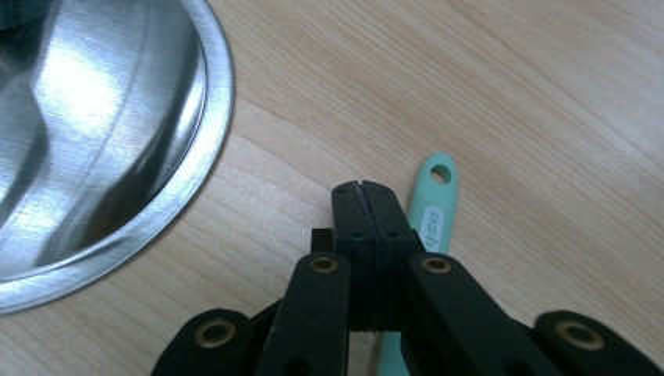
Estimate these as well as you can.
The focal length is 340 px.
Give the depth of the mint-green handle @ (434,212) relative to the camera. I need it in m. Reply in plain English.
It's roughly 0.113 metres from the lens.

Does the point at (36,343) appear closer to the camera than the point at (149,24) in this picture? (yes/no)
yes

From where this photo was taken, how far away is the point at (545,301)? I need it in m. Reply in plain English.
About 0.114 metres from the camera.

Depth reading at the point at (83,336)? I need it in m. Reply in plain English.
It's roughly 0.099 metres from the lens.

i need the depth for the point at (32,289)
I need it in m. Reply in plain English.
About 0.100 metres.

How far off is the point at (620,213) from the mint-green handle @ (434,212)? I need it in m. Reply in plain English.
Roughly 0.075 metres in a straight line.

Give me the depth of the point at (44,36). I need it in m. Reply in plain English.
It's 0.124 metres away.

